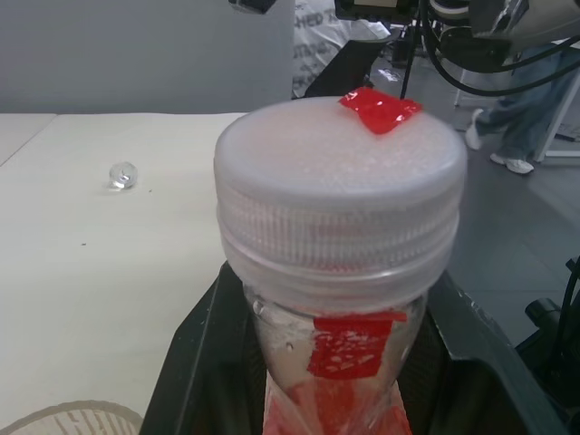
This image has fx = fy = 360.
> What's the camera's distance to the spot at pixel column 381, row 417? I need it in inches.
About 2.8 in
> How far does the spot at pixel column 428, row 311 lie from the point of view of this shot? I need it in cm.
About 6.2 cm
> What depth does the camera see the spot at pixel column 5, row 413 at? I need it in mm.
About 204 mm
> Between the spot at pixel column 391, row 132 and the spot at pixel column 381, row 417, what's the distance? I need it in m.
About 0.056 m
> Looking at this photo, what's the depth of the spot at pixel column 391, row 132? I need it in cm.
About 6.0 cm
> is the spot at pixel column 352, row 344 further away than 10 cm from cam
No
